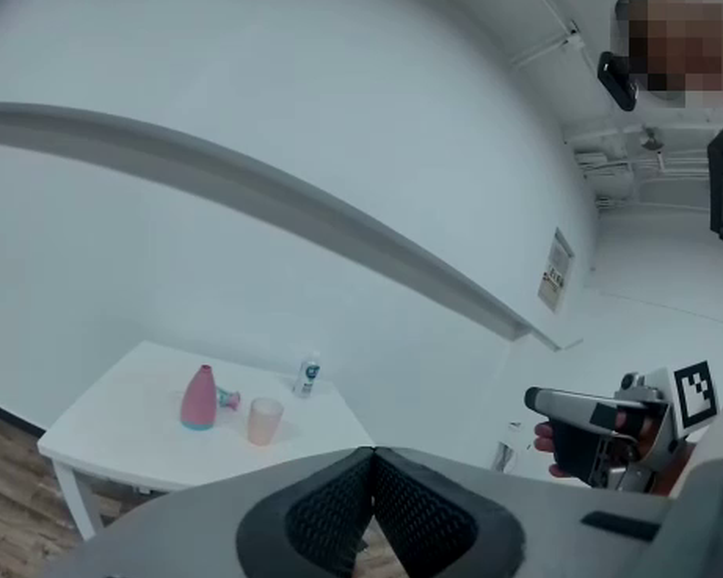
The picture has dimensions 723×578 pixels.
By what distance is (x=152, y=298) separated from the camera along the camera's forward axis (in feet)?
2.479

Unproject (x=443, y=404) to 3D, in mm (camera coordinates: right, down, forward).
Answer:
(536, 747, 1365)

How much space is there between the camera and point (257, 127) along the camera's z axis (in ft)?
2.400

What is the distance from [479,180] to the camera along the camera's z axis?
1.122 m

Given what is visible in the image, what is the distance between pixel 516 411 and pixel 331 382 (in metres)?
1.761

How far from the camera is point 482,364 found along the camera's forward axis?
147.9 cm

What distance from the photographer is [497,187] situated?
1.179 metres

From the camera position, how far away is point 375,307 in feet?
3.695

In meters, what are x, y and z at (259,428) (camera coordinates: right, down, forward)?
(-0.239, 0.310, 0.457)

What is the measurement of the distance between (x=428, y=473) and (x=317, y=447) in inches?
23.71

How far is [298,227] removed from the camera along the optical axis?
96.7 centimetres

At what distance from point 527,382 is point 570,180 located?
5.701ft

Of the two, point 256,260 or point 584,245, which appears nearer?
point 256,260

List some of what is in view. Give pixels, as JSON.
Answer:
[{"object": "grey band", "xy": [184, 169]}]

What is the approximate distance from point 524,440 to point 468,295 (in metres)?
1.489

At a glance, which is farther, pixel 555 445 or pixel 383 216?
pixel 383 216

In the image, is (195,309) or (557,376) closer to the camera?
(195,309)

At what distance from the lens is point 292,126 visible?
775mm
